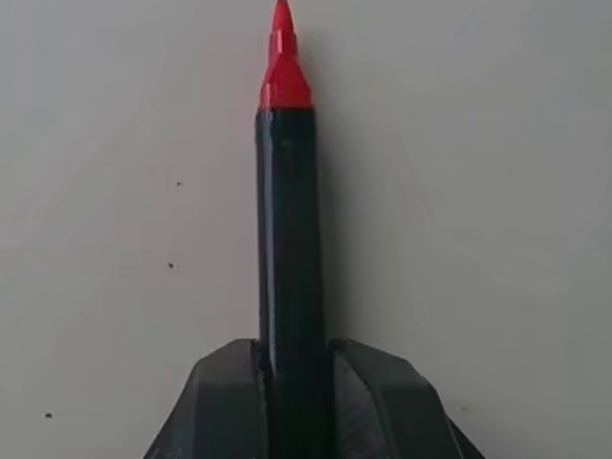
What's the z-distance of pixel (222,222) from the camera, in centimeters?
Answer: 10.6
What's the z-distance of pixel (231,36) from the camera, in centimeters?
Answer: 11.5
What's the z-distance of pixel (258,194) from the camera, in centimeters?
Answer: 10.3
